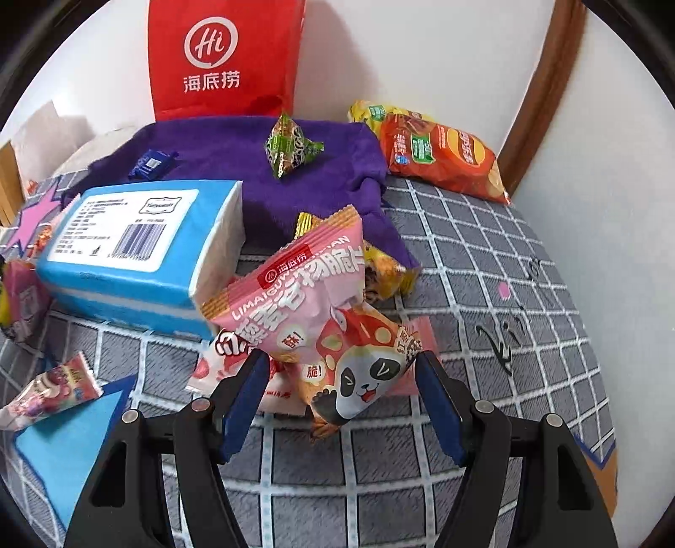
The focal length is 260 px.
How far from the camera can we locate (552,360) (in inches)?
6.70

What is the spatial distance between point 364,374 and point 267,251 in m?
0.126

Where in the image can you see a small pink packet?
[51, 392]

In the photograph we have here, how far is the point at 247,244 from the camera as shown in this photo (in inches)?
7.44

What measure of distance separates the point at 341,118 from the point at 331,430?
19.29 inches

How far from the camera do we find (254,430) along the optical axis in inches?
4.59

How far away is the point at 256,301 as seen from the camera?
96 millimetres

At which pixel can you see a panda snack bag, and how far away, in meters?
[363,371], 0.099 meters

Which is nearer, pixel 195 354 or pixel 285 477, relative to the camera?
pixel 285 477

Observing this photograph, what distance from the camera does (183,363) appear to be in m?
0.127

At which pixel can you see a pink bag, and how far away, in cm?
[304, 291], 9.5 cm

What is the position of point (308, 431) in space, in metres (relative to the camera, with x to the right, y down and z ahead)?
(-0.018, 0.077, 0.122)

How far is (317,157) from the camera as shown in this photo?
277 mm

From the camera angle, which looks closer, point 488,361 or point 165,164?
point 488,361

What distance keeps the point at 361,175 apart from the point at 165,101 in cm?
34.8

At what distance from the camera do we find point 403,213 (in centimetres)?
24.8

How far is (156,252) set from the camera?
0.340 ft

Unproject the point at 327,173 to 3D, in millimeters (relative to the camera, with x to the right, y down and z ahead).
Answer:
(-16, -122, 261)

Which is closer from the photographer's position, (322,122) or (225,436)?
(225,436)

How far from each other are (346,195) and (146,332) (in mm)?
205
